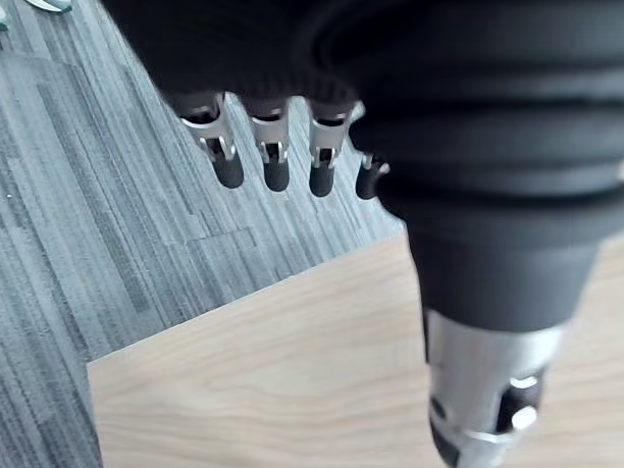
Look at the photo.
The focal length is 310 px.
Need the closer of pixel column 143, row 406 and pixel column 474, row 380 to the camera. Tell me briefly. Pixel column 474, row 380, I think.
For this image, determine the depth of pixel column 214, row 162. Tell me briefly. 6.1 inches or so.
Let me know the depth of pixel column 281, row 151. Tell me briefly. Its depth is about 6.0 inches.
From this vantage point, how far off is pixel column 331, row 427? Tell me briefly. That's 7.4 inches.
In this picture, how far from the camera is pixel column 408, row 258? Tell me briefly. It's 6.4 inches away.
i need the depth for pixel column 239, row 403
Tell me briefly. 9.5 inches.
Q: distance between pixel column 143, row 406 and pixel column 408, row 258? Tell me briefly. Best guess: 13.2 inches.
